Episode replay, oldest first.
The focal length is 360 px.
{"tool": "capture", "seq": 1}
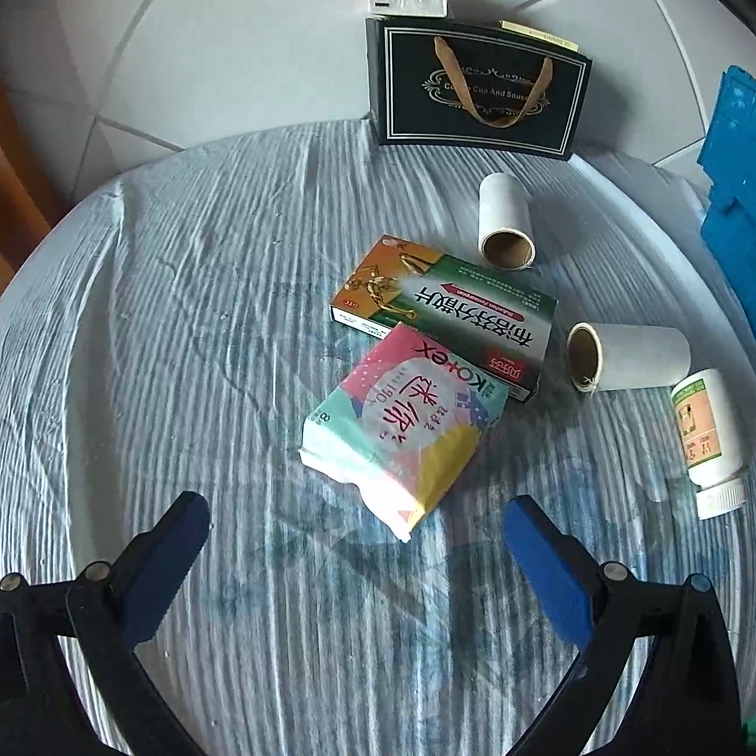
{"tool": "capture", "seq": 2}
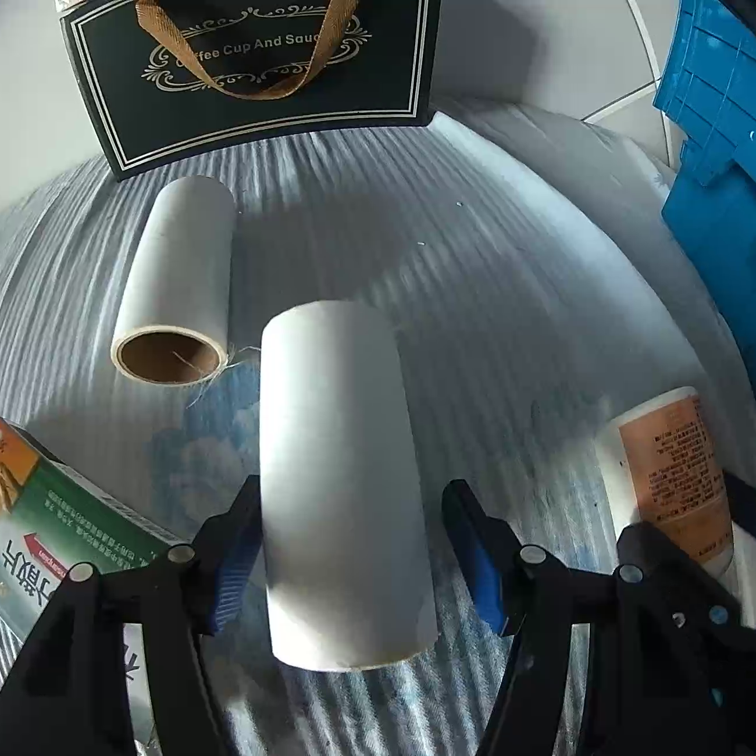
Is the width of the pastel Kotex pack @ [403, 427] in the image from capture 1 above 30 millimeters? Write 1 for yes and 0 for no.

1

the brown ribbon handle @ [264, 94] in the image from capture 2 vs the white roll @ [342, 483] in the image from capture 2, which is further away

I think the brown ribbon handle.

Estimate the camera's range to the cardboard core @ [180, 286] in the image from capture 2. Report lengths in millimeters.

It's 116 millimeters away.

